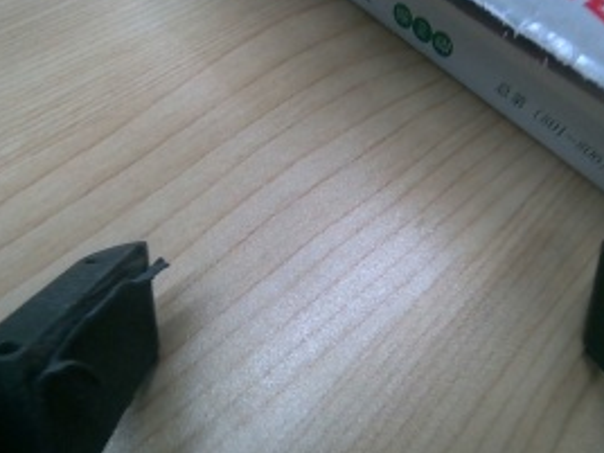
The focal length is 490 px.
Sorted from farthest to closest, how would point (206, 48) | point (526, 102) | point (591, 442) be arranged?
point (206, 48) → point (526, 102) → point (591, 442)

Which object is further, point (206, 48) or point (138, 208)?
point (206, 48)

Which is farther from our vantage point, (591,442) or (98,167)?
(98,167)

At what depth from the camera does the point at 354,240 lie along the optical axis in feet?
0.361

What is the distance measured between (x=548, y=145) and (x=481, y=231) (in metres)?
0.029

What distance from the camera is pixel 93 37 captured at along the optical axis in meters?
0.142

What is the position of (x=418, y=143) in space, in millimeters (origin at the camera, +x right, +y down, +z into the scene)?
(29, -21, 122)

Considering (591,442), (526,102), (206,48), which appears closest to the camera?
(591,442)

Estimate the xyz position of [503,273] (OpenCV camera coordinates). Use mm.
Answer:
(44, 10, 106)

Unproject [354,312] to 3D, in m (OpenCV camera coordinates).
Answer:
(0.011, 0.018, 0.102)

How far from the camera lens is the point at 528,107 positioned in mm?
115

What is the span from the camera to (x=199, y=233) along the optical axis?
0.367 ft

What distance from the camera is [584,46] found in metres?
0.099

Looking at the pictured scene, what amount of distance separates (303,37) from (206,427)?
10.6cm

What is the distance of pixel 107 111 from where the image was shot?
0.129 metres

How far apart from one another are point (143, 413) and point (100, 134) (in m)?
0.070

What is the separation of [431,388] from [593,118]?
0.219 ft

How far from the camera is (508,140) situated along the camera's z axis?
0.401 feet

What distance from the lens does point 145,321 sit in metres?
0.082

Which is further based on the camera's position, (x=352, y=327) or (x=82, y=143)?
(x=82, y=143)

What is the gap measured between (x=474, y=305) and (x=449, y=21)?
0.068 meters

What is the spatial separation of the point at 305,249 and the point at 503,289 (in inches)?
1.74

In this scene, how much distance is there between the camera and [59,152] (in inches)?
4.86
